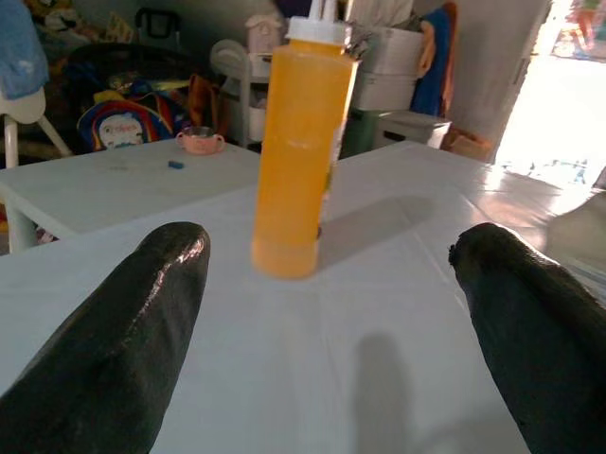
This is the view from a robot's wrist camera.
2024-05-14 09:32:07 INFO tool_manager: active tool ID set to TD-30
distance from camera to the orange bottle near <297, 152> (centimeters)? Number only. Answer: 24.6
Measure the spot at <307, 414> to the orange bottle near <297, 152>, straight line. I need it in centimeters. Number only. Answer: 15.1
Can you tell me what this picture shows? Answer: Two dark gripper fingers reach over a pale tabletop towards an orange bottle with a whitish cap, with a cluttered room and another white table behind it.
Between the spot at <307, 414> and the spot at <422, 253>, which is nearer the lens? Answer: spot at <307, 414>
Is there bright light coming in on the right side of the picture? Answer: Yes, there is a very bright area on the right side.
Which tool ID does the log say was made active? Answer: The log gives the active tool ID as TD-30.
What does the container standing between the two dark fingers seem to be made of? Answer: It seems to be made of translucent plastic.
